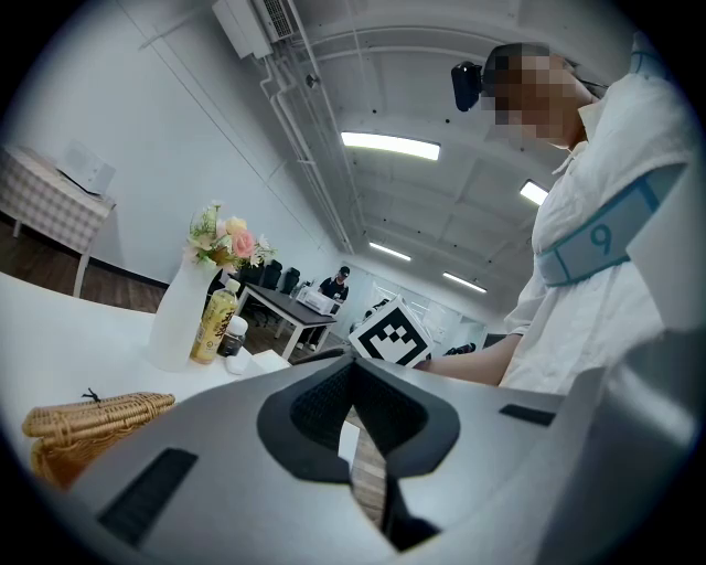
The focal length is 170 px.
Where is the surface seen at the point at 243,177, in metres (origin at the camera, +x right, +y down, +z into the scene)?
(-1.589, -1.482, 1.981)

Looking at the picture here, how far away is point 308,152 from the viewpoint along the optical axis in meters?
2.12

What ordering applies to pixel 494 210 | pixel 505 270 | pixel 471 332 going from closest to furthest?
pixel 494 210 → pixel 505 270 → pixel 471 332

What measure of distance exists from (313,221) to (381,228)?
190.9 cm

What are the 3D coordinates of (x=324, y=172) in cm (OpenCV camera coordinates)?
(-55.1, -216.6, 308.4)

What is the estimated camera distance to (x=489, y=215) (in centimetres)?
257.5

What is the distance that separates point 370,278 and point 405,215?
225.3 centimetres

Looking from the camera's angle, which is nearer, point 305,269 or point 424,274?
point 305,269

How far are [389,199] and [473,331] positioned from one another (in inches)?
180.67

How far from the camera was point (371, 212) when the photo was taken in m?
4.57

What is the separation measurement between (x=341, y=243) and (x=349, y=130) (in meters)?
4.07

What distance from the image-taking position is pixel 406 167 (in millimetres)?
2652

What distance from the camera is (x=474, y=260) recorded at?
3936 millimetres

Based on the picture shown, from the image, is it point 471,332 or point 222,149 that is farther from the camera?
point 471,332

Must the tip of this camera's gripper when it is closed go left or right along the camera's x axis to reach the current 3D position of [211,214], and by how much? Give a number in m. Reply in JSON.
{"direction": "left", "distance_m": 0.243}

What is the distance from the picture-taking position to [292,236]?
350.9 centimetres

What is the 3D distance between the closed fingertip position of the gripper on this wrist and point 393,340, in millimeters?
56

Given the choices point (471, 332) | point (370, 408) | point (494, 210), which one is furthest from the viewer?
point (471, 332)

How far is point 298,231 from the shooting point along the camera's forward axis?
3.60 m

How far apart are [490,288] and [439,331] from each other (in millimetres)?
2253

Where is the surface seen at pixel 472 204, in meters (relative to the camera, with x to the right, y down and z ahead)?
(2.275, -1.383, 2.602)

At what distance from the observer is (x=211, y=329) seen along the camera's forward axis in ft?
0.95

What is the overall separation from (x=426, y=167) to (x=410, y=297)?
3645 millimetres

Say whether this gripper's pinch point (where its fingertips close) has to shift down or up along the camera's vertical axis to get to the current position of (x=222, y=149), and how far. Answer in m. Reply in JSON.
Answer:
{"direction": "up", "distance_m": 1.715}

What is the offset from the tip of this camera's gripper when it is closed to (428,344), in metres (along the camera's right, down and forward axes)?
(0.068, 0.013, 0.041)

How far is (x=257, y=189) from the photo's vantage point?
229.3cm

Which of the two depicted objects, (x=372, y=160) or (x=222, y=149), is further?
(x=372, y=160)
